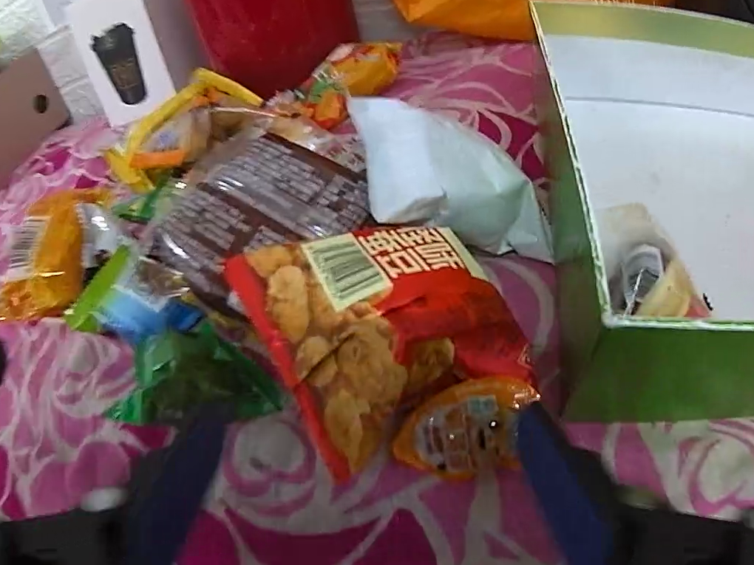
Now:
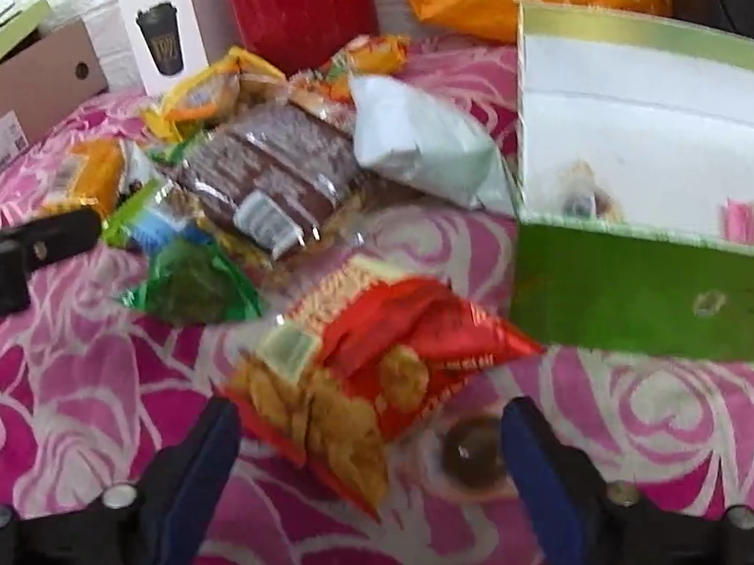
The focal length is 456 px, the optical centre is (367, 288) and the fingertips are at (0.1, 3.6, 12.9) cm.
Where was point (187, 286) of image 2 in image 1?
[183, 390]
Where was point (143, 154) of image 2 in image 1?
[108, 215]
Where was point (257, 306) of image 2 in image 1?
[275, 399]
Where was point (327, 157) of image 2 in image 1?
[327, 204]
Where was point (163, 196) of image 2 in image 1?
[136, 271]
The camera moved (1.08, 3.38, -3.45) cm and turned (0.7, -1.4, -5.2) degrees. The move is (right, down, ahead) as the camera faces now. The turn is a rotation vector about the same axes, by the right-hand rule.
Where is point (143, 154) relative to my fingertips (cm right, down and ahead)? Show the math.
Same point in image 1: (108, 215)
Lens distortion: too large to triangulate
Depth ≈ 23.5 cm
Right of the camera ≈ -13.1 cm
Down from the camera ≈ -7.8 cm
Offset = (right, down, depth) − fingertips = (-13.1, -7.8, 23.5) − (0.1, 3.6, 12.9) = (-13.2, -11.4, 10.6) cm
Between the fingers? no
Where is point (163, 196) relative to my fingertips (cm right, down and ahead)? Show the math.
Same point in image 1: (136, 271)
Lens distortion: too large to triangulate
Depth ≈ 22.3 cm
Right of the camera ≈ -10.9 cm
Down from the camera ≈ -4.9 cm
Offset = (right, down, depth) − fingertips = (-10.9, -4.9, 22.3) − (0.1, 3.6, 12.9) = (-11.0, -8.5, 9.4) cm
Between the fingers? no
